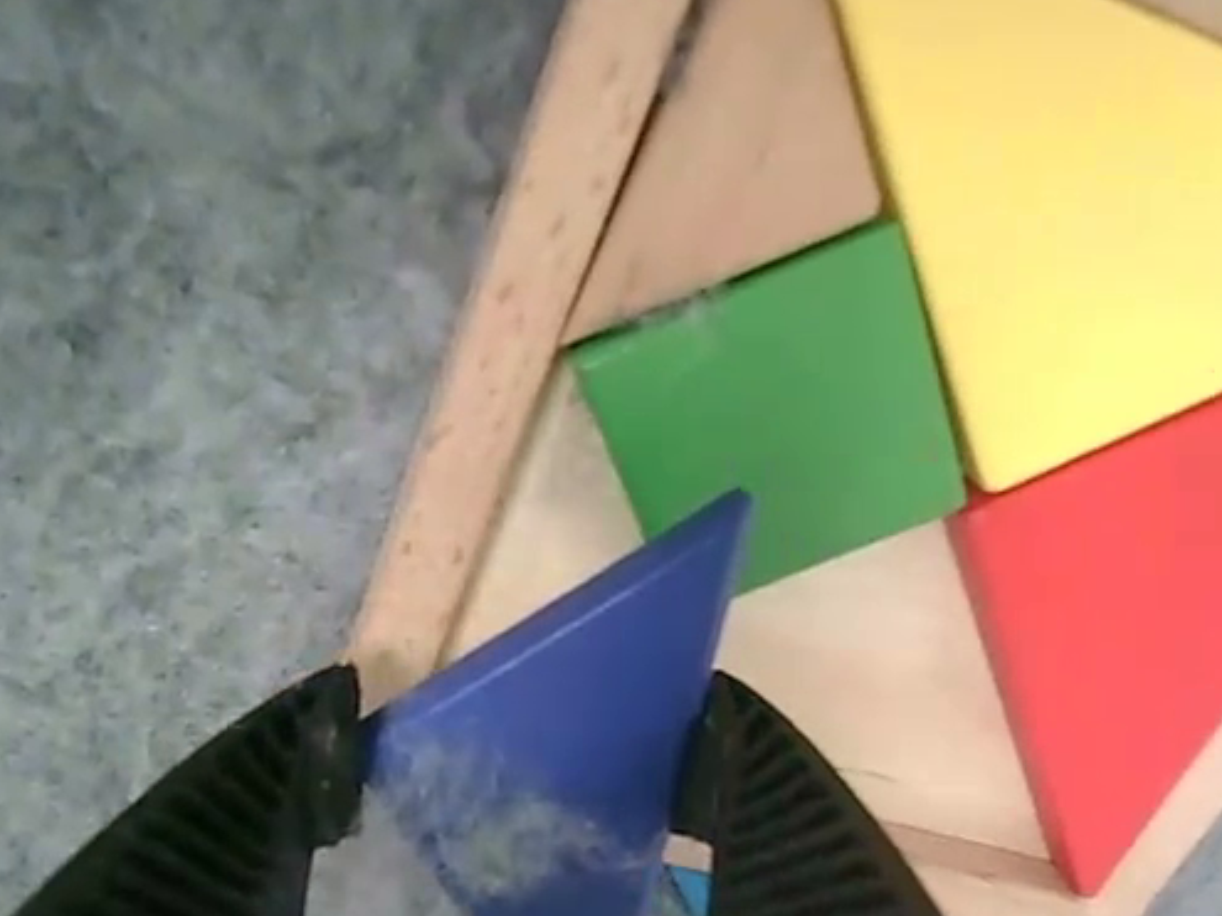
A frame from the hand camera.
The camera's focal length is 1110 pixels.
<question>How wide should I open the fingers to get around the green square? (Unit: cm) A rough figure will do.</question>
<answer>4 centimetres.</answer>
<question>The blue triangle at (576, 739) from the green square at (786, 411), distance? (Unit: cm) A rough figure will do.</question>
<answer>4 centimetres.</answer>
